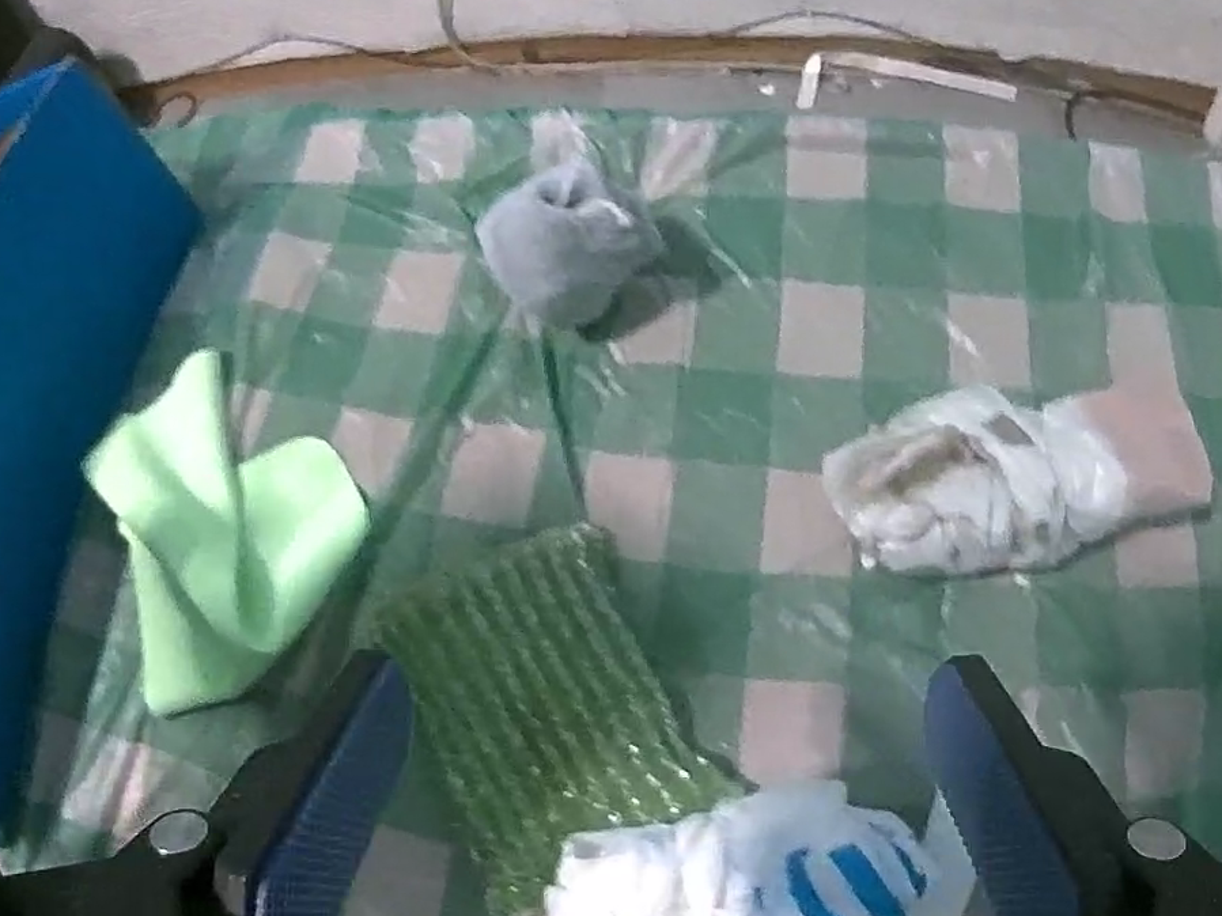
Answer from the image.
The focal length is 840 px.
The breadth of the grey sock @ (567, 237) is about 49 millimetres.
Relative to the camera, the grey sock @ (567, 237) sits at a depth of 252 millimetres.
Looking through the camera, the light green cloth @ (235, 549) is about 252 millimetres away.
